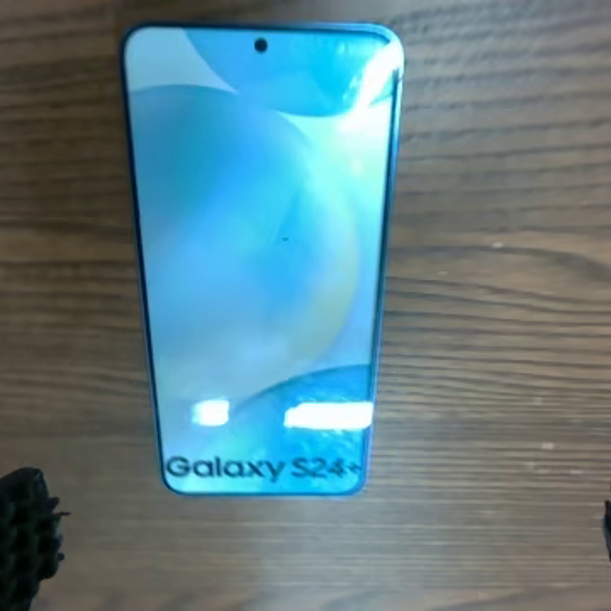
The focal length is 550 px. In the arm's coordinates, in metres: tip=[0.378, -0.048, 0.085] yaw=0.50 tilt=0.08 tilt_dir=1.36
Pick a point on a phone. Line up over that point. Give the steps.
Phone: at (265, 100)
Where the gripper would land: (301, 305)
Gap right in the image ≈ -0.010 m
Gap up in the image ≈ 0.061 m
Image right, in the arm's axes = (cos(yaw), sin(yaw)) = (cos(0.50), sin(0.50)) = (0.878, 0.479)
Image up, in the arm's axes = (-sin(yaw), cos(yaw)) = (-0.479, 0.878)
Move = gap right × image right + gap up × image up = -0.010 × (0.878, 0.479) + 0.061 × (-0.479, 0.878) = (-0.038, 0.049) m
Goal = tip + move = (0.378, -0.048) + (-0.038, 0.049) = (0.340, 0.001) m
Distance to move = √((-0.038)² + 0.049²) = 0.062 m
Lined up before moving (within 0.02 m)? 0.062 ≥ 0.02, so no
